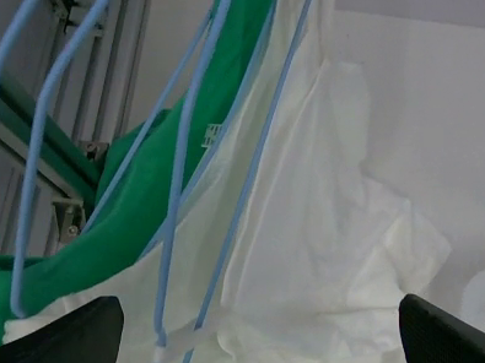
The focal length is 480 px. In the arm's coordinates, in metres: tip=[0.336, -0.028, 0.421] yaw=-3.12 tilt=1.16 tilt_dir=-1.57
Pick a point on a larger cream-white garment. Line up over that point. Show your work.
Larger cream-white garment: pixel (329, 250)
Spot straight below the gripper: (246, 358)
Offset right in the picture ≈ 0.085 m
Offset up in the picture ≈ 0.110 m
Picture right, in the arm's axes = (cos(yaw), sin(yaw)) = (cos(-3.12), sin(-3.12)) = (-1.000, -0.022)
Picture up, in the arm's axes = (-sin(yaw), cos(yaw)) = (0.022, -1.000)
Move = offset right × picture right + offset up × picture up = 0.085 × (-1.000, -0.022) + 0.110 × (0.022, -1.000) = (-0.083, -0.112) m
Target = tip + move = (0.336, -0.028) + (-0.083, -0.112) = (0.253, -0.140) m
Length of the move = √((-0.083)² + (-0.112)²) = 0.139 m
Already lined up (within 0.02 m)? 0.139 ≥ 0.02, so no
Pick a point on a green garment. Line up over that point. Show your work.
Green garment: pixel (130, 220)
Spot straight below the gripper: (246, 358)
Offset right in the picture ≈ -0.063 m
Offset up in the picture ≈ 0.060 m
Picture right, in the arm's axes = (cos(yaw), sin(yaw)) = (cos(-3.12), sin(-3.12)) = (-1.000, -0.022)
Picture up, in the arm's axes = (-sin(yaw), cos(yaw)) = (0.022, -1.000)
Move = offset right × picture right + offset up × picture up = -0.063 × (-1.000, -0.022) + 0.060 × (0.022, -1.000) = (0.064, -0.059) m
Target = tip + move = (0.336, -0.028) + (0.064, -0.059) = (0.400, -0.087) m
Length of the move = √(0.064² + (-0.059)²) = 0.087 m
Already lined up (within 0.02 m)? 0.087 ≥ 0.02, so no
